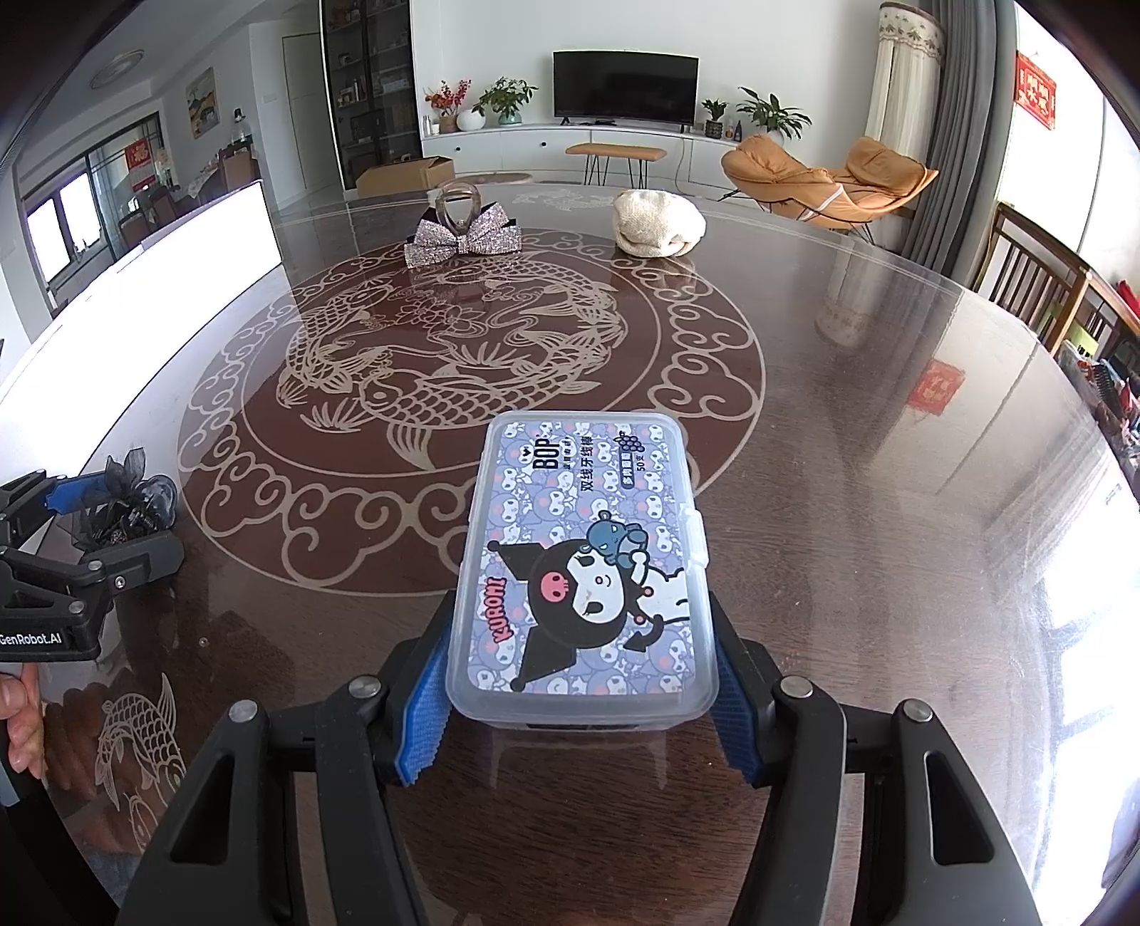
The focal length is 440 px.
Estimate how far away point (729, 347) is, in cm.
21.6
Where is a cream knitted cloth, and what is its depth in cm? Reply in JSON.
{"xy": [655, 223], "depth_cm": 26.2}
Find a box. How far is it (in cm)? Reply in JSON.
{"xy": [429, 172], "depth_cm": 208.9}
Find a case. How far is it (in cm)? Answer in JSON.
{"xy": [583, 622], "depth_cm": 9.1}
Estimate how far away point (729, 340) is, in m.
0.221
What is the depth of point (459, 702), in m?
0.083
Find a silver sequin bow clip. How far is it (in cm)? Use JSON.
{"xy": [437, 239], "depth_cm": 27.1}
